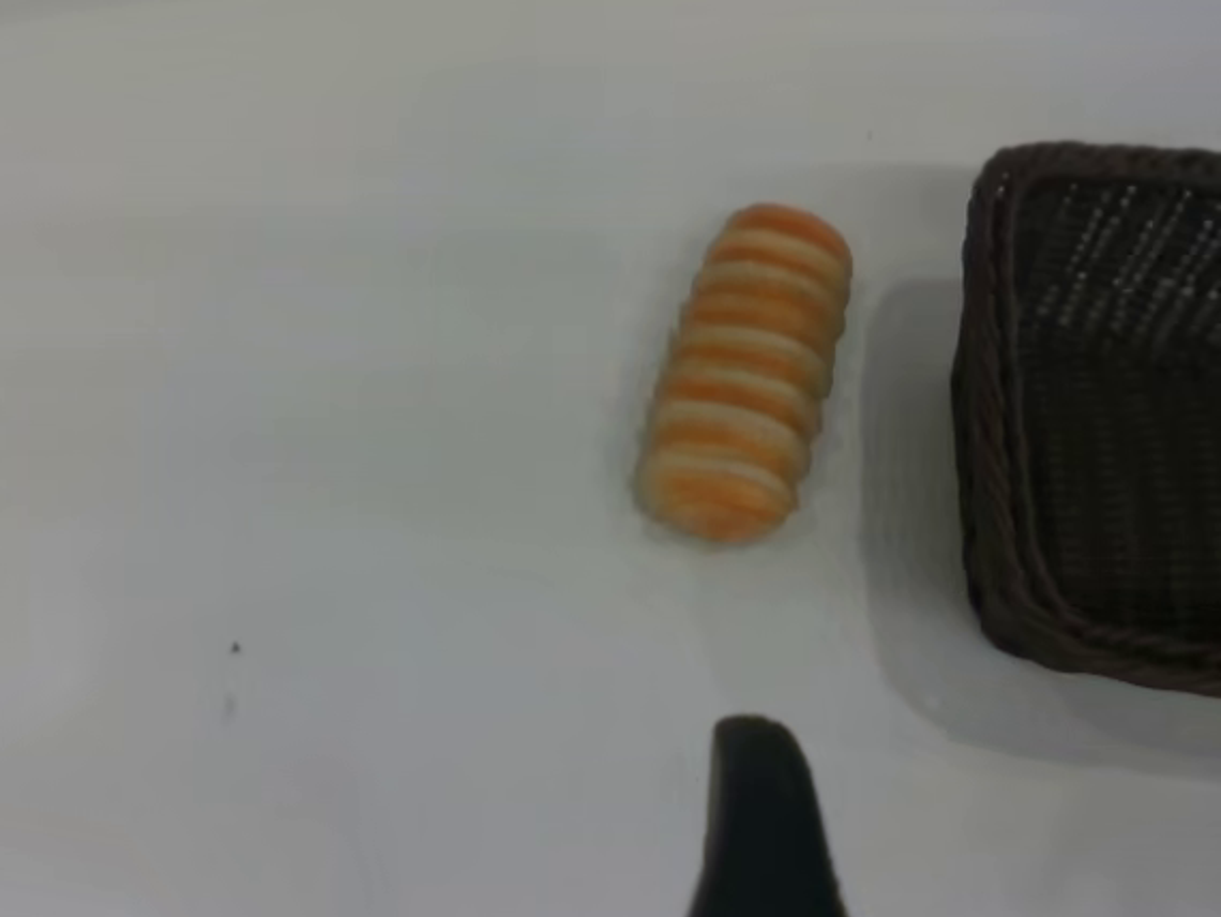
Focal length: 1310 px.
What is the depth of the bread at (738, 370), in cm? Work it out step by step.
Real span ≈ 6.4 cm
Edge pixels: (667, 350), (825, 396)
Span in the image = √((825 - 667)² + (396 - 350)²) = 165 px
Distance = focal length × real span / span in the image = 1310 × 6.4 / 165 = 50.8 cm
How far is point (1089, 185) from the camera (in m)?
0.475
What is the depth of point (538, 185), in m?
0.575
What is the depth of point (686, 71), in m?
0.605
